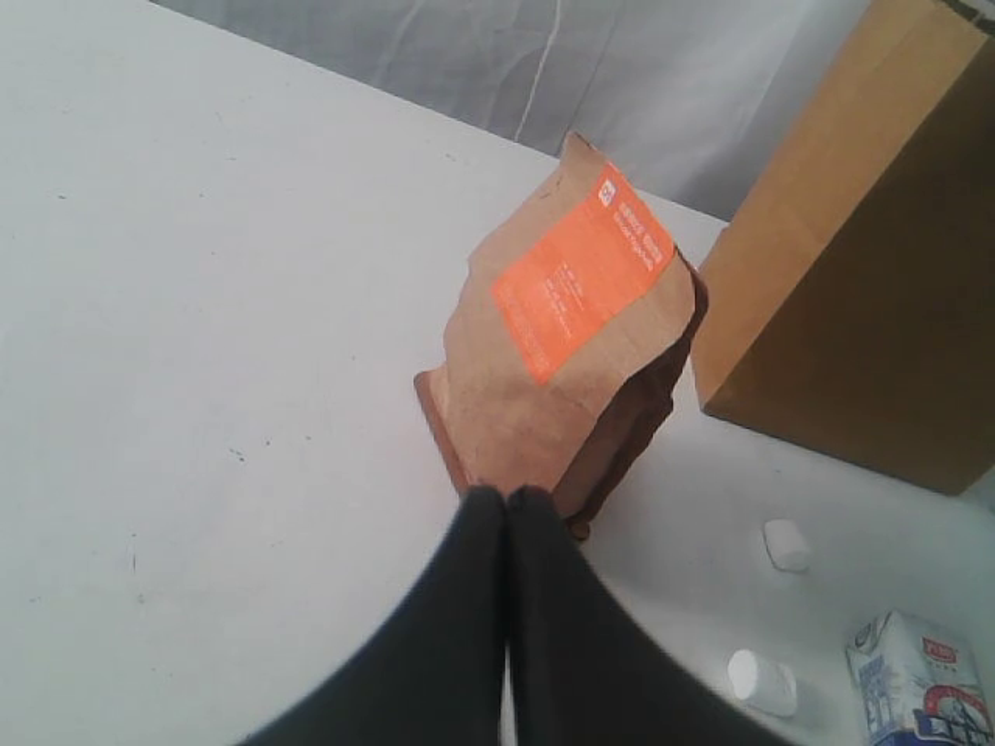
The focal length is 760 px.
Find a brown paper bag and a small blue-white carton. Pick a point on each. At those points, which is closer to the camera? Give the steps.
Brown paper bag: pixel (869, 263), depth ~ 42.1 cm
Small blue-white carton: pixel (916, 684), depth ~ 37.1 cm
Depths: 37.1 < 42.1
Closer to the camera: small blue-white carton
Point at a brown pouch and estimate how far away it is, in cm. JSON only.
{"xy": [568, 359], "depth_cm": 33.1}
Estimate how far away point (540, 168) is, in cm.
74.6
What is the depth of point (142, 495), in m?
0.335
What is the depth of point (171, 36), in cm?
65.6
